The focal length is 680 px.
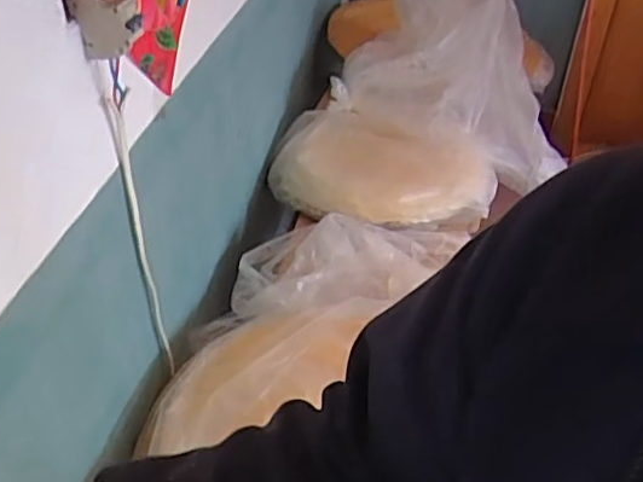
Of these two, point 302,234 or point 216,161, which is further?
point 216,161

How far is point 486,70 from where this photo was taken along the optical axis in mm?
1743

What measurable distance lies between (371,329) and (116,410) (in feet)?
2.459

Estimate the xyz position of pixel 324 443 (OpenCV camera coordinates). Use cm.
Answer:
(0.2, 12.7, 42.8)

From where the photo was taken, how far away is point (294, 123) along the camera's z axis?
181.3 centimetres

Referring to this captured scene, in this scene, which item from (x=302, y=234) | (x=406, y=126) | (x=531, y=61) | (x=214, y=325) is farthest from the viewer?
(x=531, y=61)

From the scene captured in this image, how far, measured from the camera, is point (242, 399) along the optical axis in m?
1.064

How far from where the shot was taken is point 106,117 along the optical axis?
0.907 m

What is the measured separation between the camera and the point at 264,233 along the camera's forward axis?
1.727 m

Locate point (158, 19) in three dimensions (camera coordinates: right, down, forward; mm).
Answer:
(-244, -332, 1030)

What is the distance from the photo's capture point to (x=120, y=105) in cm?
90.1

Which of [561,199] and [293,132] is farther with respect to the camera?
[293,132]

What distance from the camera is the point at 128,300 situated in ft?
3.518

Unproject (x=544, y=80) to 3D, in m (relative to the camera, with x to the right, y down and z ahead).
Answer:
(0.721, -0.520, 2.195)

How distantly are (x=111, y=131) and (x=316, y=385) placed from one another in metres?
0.478

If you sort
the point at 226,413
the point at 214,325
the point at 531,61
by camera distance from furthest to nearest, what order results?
the point at 531,61
the point at 214,325
the point at 226,413

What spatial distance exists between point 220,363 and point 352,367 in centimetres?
77.4

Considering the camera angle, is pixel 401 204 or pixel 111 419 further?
pixel 401 204

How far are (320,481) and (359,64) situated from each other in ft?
4.906

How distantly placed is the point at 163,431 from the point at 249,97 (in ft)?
2.959

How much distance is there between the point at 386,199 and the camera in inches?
60.57

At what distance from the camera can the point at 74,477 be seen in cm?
96.8

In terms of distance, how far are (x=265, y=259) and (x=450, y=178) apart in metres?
0.467
